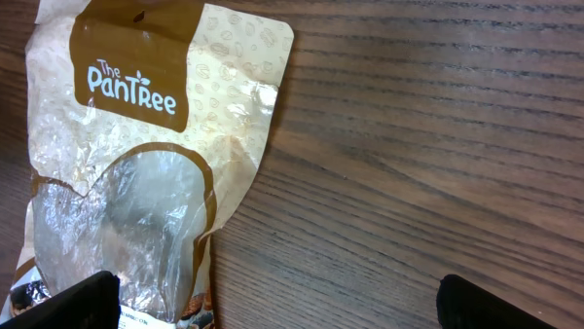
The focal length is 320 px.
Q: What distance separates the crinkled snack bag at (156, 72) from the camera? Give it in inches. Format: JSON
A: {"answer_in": 6.0}
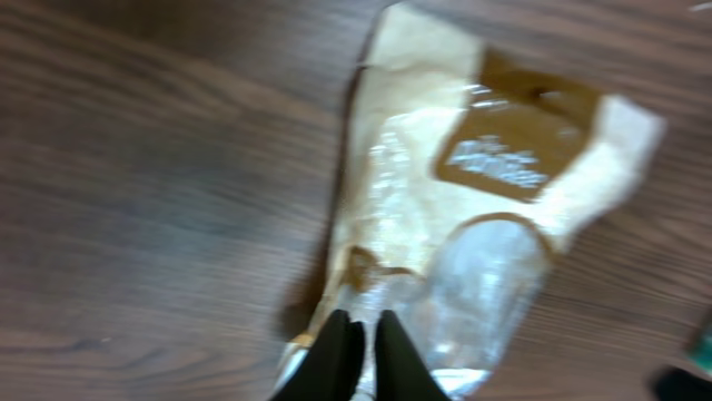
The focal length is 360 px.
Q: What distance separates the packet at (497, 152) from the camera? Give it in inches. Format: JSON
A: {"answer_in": 6.4}
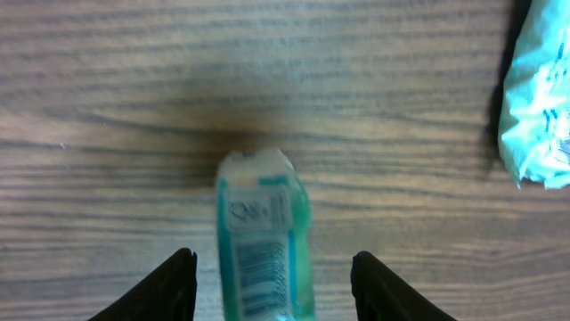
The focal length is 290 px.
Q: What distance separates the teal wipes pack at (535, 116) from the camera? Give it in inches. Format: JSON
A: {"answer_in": 4.8}
